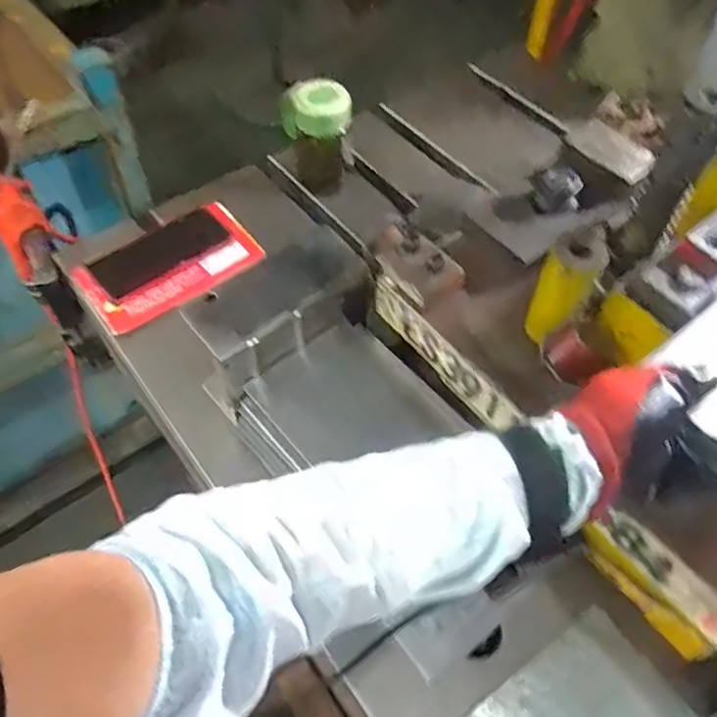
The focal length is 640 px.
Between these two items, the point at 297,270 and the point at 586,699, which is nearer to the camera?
the point at 586,699

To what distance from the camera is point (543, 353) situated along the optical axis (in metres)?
0.521

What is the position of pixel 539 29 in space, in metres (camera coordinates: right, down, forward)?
(0.322, -0.586, 1.136)

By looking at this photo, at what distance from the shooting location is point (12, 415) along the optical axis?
1.277 metres

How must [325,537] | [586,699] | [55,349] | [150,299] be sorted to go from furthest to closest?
[55,349] > [150,299] > [586,699] > [325,537]

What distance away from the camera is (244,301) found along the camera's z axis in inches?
22.56

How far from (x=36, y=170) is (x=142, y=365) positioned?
50.1cm

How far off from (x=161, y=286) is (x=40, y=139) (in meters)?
0.381

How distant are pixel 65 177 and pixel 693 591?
107.0cm

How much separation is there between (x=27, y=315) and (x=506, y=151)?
865 millimetres

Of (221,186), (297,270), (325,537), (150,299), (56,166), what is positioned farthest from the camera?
(56,166)

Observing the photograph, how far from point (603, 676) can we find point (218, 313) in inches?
17.15

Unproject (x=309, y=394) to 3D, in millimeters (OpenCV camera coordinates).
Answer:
(-49, 35, 626)

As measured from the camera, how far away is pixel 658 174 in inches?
19.42

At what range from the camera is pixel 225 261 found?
0.759 metres

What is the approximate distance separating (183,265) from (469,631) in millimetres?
502

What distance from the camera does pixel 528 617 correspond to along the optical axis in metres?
0.533

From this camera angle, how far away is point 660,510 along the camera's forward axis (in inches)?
19.21

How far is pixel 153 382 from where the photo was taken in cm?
75.9

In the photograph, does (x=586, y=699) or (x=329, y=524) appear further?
(x=586, y=699)

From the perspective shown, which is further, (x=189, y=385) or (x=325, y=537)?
(x=189, y=385)

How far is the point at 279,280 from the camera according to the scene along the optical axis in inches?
23.24

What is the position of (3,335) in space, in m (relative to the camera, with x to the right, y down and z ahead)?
(-0.631, -0.041, 1.131)
